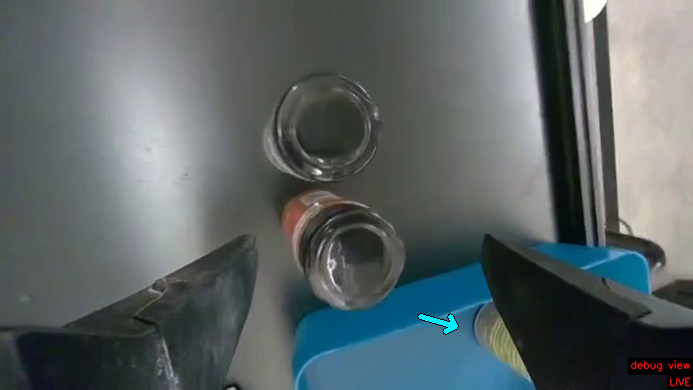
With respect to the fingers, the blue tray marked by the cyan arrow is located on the right.
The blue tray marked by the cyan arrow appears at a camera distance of twenty-eight centimetres.
